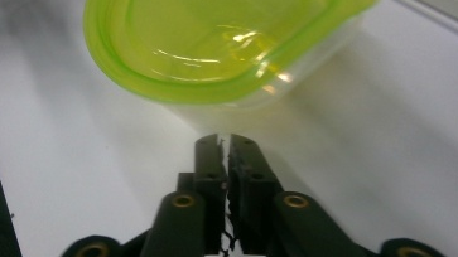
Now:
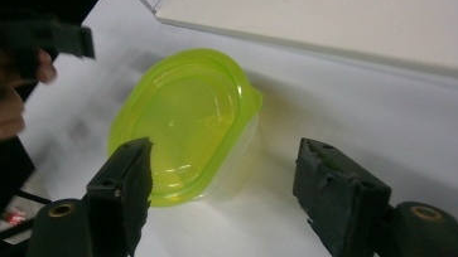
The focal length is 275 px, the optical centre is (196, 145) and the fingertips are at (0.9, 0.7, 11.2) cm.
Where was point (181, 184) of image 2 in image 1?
[178, 78]
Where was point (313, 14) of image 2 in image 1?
out of view
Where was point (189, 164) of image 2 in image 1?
[217, 60]
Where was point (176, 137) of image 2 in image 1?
[204, 16]
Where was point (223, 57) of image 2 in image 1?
out of view
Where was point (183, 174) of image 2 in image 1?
[192, 69]
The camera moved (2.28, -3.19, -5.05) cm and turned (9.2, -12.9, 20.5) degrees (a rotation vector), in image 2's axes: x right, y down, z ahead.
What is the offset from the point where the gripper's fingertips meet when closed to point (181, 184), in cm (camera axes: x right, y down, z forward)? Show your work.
In image 1: (178, 78)
Lens distortion: small
With the camera's turn undone = (178, 78) rotated by (-9.2, 12.9, -20.5) degrees = (225, 122)
Shift in y = 122 - 184 = -62 px
Pixels from centre = 122 - 145 = -23 px
Depth = (focal length * move down - pixels from centre * move ahead) / shift = (275 * (-3.19) - (-23) * (-5.05)) / (-62) = (-877.25 - 116.15) / (-62) = -993.4 / (-62) = 16.0 cm
Right of the camera = (x - centre x) * depth / focal length = (181 - 196) * 16.0 / 275 = -0.9 cm
Down from the camera = (y - centre y) * depth / focal length = (184 - 145) * 16.0 / 275 = 2.3 cm
From the fingertips = (right, down, depth) - fingertips = (-0.9, 2.3, 16.0) - (0.9, 0.7, 11.2) = (-1.8, 1.6, 4.8) cm
Would the fingertips close on that exact spot? no
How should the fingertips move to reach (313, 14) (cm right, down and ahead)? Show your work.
In image 1: out of view, so can't triangulate
Depth by eye: about 19.7 cm
Right of the camera: about 8.5 cm
Down from the camera: about -9.5 cm
From the fingertips = (right, down, depth) - fingertips = (8.5, -9.5, 19.7) - (0.9, 0.7, 11.2) = (7.6, -10.2, 8.5) cm
Would the fingertips close on that exact spot? no
